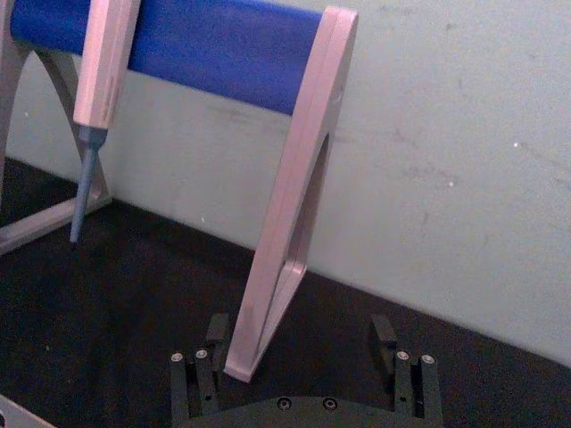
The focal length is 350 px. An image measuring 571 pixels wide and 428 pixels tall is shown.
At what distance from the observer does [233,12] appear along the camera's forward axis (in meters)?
0.239

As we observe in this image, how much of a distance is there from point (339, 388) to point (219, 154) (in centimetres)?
27.7

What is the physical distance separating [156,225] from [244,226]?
115mm

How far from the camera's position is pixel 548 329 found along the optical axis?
365mm

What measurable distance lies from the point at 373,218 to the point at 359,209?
17 mm

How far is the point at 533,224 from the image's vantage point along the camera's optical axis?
33.2cm

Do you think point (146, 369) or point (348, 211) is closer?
point (146, 369)

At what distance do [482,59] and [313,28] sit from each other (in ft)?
0.544

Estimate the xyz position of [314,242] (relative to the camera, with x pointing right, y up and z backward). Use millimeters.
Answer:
(37, -34, -414)

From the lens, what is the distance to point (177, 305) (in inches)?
13.43

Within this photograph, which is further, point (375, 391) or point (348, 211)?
point (348, 211)

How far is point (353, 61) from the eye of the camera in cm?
32.7

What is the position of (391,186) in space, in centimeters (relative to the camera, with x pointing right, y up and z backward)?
(11.1, 2.8, -36.1)

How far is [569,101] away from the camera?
0.944ft

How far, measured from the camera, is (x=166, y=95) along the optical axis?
0.407 meters

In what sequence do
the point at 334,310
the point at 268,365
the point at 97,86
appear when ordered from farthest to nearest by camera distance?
the point at 334,310, the point at 268,365, the point at 97,86

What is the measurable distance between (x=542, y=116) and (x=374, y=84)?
145mm

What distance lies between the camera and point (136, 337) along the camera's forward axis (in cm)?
30.1

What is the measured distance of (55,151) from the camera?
1.638ft

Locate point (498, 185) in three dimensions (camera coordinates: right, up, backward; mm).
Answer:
(203, 28, -329)

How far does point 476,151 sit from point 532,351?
0.235 m

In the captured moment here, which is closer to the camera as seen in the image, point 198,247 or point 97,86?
point 97,86

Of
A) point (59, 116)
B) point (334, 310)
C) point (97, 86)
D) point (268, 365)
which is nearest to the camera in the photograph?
point (97, 86)
